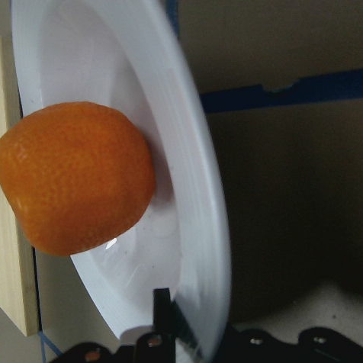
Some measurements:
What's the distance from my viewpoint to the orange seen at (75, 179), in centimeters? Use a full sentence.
The z-distance from the camera to the orange seen at (75, 179) is 15.2 cm.

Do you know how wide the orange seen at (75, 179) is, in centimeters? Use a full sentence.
The width across the orange seen at (75, 179) works out to 6.9 cm.

